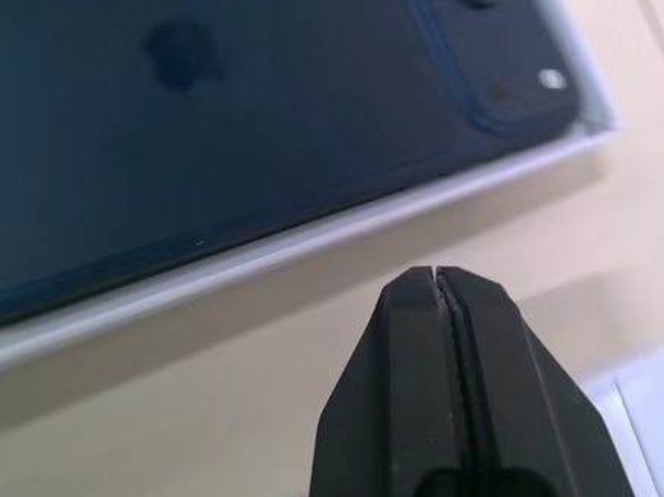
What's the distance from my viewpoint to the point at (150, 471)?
144 millimeters
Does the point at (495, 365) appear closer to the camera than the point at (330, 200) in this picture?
yes
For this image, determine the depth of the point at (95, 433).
141 millimeters
